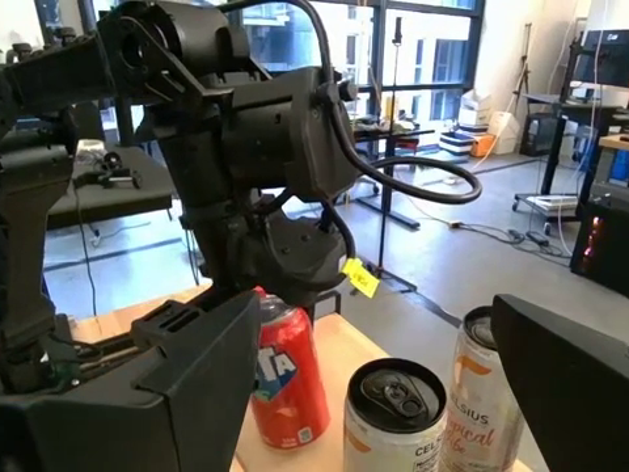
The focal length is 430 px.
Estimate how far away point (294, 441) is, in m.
0.369
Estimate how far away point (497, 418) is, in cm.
28.3
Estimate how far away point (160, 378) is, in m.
0.063
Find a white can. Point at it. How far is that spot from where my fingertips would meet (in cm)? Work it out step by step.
Where the fingertips would meet: pixel (388, 307), depth ≈ 10.9 cm
White can: pixel (396, 399), depth ≈ 23.2 cm
Forward = object depth - fingertip depth = 23.2 - 10.9 = 12.3 cm
Right of the fingertips ≈ 1.6 cm
Down from the fingertips ≈ 7.1 cm
Total distance = √(forward² + right² + down²) = √(12.3² + 1.6² + 7.1²) = 14.3 cm
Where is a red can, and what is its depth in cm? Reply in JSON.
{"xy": [291, 413], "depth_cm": 35.4}
